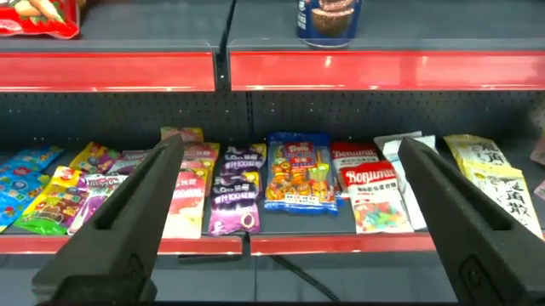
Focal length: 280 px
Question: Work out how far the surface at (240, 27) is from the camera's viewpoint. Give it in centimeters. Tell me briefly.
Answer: Approximately 33.0 centimeters.

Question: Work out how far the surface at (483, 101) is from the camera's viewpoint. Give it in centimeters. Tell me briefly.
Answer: Approximately 71.6 centimeters.

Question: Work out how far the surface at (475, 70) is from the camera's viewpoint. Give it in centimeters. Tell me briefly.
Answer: Approximately 29.8 centimeters.

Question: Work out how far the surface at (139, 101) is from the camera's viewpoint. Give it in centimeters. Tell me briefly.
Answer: Approximately 69.5 centimeters.

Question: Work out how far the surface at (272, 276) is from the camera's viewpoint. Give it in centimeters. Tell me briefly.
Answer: Approximately 91.6 centimeters.

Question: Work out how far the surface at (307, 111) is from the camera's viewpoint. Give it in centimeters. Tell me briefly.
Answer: Approximately 71.6 centimeters.

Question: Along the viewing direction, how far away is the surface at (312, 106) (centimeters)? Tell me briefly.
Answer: 70.6 centimeters from the camera.

